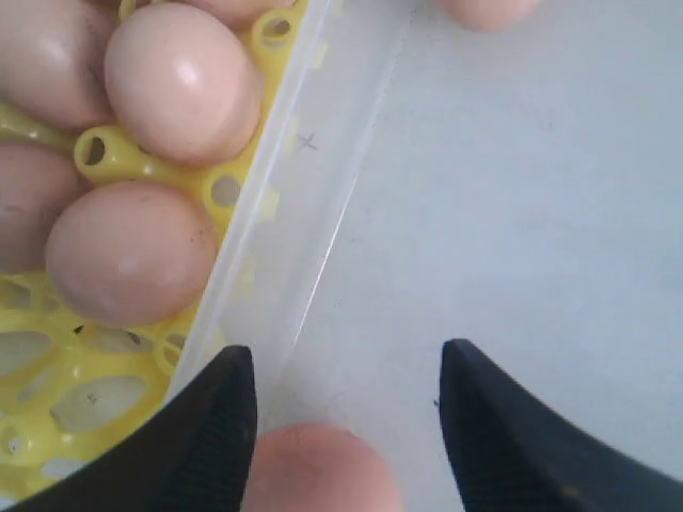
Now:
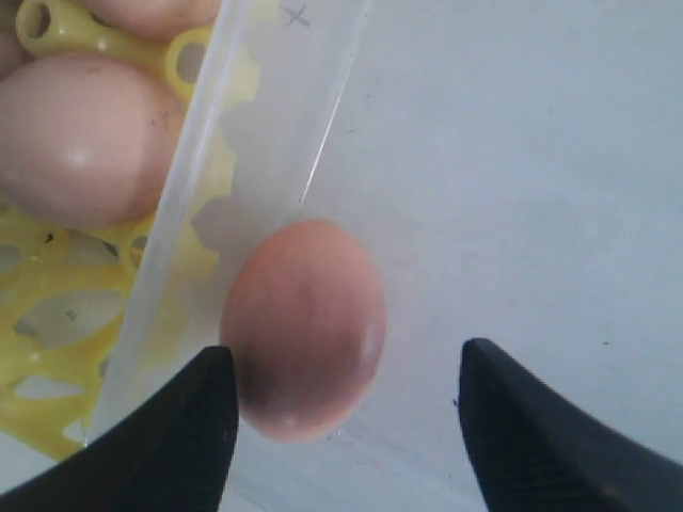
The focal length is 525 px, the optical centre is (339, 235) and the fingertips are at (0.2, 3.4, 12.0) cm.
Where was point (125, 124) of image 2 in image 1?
[169, 242]
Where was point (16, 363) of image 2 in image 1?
[50, 444]
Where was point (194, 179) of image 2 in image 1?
[229, 286]
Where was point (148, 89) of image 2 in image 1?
[188, 212]
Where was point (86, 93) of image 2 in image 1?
[139, 217]
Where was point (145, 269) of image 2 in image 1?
[185, 359]
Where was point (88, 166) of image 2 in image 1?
[137, 276]
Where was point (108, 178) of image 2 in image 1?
[153, 285]
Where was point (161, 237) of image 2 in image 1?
[200, 333]
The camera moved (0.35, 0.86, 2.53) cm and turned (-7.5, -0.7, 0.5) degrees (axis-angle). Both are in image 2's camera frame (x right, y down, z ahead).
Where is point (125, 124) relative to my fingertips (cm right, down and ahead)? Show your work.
In image 1: (169, 242)
Lens distortion: small
Corrected for the turn = (169, 242) rotated by (7.5, 0.7, -0.5) degrees = (175, 175)
Disparity in y = 175 - 124 = 51 px
Pixels from centre = 175 - 235 = -60 px
Depth = (focal length * move down - pixels from centre * move ahead) / disparity = (525 * 0.86 - (-60) * 2.53) / 51 = (451.5 - (-151.8)) / 51 = 603.3 / 51 = 11.8 cm
Right of the camera = (x - centre x) * depth / focal length = (125 - 339) * 11.8 / 525 = -4.8 cm
Down from the camera = (y - centre y) * depth / focal length = (124 - 235) * 11.8 / 525 = -2.5 cm
Offset = (right, down, depth) - fingertips = (-4.8, -2.5, 11.8) - (0.2, 3.4, 12.0) = (-5.0, -5.9, -0.2) cm
Would closing now pinch that exact spot? no
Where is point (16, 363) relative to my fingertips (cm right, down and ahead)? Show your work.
In image 1: (50, 444)
Lens distortion: small
Corrected for the turn = (50, 444) rotated by (7.5, 0.7, -0.5) degrees = (72, 369)
Disparity in x = 72 - 16 = 56 px
Pixels from centre = 72 - 339 = -267 px
Depth = (focal length * move right - pixels from centre * move ahead) / disparity = (525 * 0.35 - (-267) * 2.53) / 56 = (183.75 - (-675.51)) / 56 = 859.26 / 56 = 15.3 cm
Right of the camera = (x - centre x) * depth / focal length = (16 - 339) * 15.3 / 525 = -9.4 cm
Down from the camera = (y - centre y) * depth / focal length = (363 - 235) * 15.3 / 525 = 3.7 cm
Offset = (right, down, depth) - fingertips = (-9.4, 3.7, 15.3) - (0.2, 3.4, 12.0) = (-9.6, 0.3, 3.3) cm
Would closing now pinch that exact spot? no
